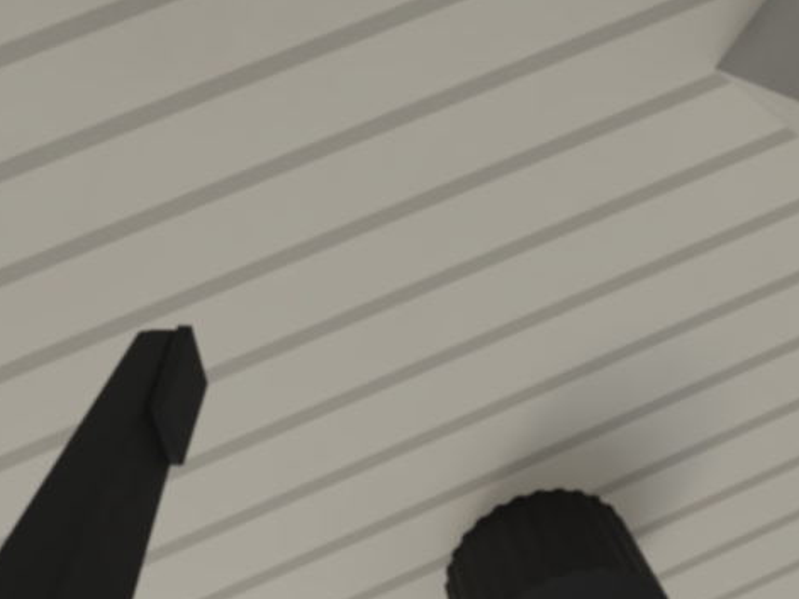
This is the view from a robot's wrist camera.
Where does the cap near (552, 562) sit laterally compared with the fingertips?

Right 1.3 cm.

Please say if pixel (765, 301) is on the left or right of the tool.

Right.

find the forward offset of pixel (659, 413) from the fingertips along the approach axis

5.4 cm.

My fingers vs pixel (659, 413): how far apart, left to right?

Right 4.3 cm.

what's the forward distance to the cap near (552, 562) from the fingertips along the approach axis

1.9 cm.

